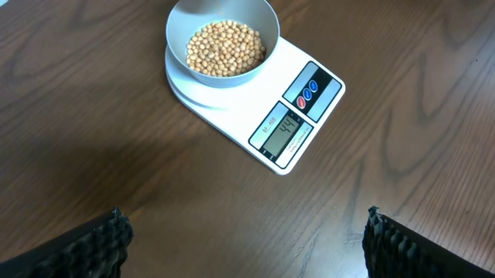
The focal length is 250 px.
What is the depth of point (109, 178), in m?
0.298
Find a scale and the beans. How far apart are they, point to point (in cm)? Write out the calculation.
Scale: pixel (231, 116), depth ≈ 30.3 cm
Beans: pixel (225, 47), depth ≈ 29.9 cm
Gap across the image ≈ 8.2 cm
Depth gap = 30.3 - 29.9 = 0.4 cm
Straight-line distance = sqrt(gap across the image^2 + depth gap^2) = sqrt(8.2^2 + 0.4^2) = 8.2 cm
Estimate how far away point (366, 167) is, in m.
0.318
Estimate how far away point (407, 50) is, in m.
0.373
